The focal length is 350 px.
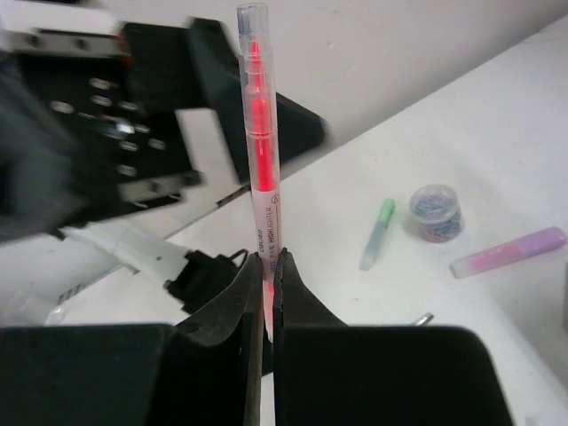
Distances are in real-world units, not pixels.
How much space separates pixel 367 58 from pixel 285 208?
0.314 metres

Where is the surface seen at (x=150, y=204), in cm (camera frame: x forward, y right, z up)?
(17.9, -6.9, 0.6)

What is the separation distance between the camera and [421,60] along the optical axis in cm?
65.5

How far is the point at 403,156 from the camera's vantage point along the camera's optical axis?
59.6 cm

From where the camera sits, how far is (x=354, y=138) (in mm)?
736

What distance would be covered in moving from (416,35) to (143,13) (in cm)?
46.4

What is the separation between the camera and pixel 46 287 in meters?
0.887

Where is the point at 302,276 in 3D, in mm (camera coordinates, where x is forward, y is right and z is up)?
(542, 26, -94)

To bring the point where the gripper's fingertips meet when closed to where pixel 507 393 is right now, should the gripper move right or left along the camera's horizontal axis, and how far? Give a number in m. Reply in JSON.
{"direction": "right", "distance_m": 0.215}

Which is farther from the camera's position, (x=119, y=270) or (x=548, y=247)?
(x=119, y=270)

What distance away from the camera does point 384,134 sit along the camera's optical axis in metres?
0.656

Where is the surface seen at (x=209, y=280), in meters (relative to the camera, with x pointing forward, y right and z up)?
(0.441, -0.095, -0.082)

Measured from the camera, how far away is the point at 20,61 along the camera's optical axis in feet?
0.515

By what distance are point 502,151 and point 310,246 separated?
317mm

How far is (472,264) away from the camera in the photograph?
0.408m

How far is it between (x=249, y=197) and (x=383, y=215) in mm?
318

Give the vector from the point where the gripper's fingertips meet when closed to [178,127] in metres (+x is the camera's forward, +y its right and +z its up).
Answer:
(0.050, -0.055, 0.069)

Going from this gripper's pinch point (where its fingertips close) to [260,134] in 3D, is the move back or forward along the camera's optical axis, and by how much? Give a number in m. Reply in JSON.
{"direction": "back", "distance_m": 0.046}

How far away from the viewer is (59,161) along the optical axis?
93 millimetres

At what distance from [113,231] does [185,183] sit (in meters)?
0.327

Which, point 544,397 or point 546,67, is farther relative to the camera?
point 546,67

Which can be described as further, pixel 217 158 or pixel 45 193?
pixel 217 158

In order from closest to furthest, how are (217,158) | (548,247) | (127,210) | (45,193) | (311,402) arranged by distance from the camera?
(311,402), (45,193), (127,210), (548,247), (217,158)

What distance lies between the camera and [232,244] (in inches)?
26.59

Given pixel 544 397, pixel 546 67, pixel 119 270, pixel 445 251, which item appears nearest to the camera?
pixel 544 397

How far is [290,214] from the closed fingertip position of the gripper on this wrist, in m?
0.501

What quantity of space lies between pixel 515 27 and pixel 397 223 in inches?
18.31
